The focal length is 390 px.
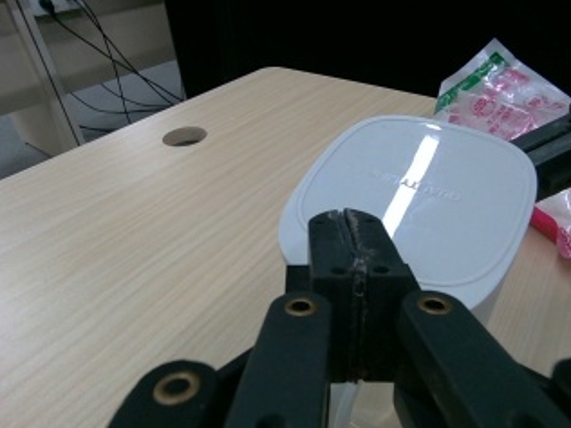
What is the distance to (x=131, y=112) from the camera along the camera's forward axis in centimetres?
213.4

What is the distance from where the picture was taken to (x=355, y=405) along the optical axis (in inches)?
7.74

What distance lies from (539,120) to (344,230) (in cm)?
27.5

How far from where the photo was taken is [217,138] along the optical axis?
17.70 inches

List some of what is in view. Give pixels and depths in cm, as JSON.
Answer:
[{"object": "lid", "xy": [416, 192], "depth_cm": 13.2}, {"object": "bag", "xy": [506, 87], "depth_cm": 35.1}]

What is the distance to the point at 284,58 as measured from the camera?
1157 mm

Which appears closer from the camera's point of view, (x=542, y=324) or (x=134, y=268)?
(x=542, y=324)

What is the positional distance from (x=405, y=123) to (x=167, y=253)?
205mm

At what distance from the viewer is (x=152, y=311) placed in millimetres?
255

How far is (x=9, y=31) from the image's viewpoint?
138.0 centimetres

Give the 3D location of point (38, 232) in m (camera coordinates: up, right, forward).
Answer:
(-0.015, -0.199, 0.330)

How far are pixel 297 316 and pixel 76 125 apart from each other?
182.2 cm

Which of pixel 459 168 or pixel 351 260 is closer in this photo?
pixel 351 260

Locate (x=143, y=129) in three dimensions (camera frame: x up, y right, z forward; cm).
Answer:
(10.2, -17.0, 48.3)

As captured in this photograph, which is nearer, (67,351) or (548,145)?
(548,145)

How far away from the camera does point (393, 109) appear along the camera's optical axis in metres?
0.488

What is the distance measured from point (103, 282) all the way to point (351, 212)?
0.219 metres

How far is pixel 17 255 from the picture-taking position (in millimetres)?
309
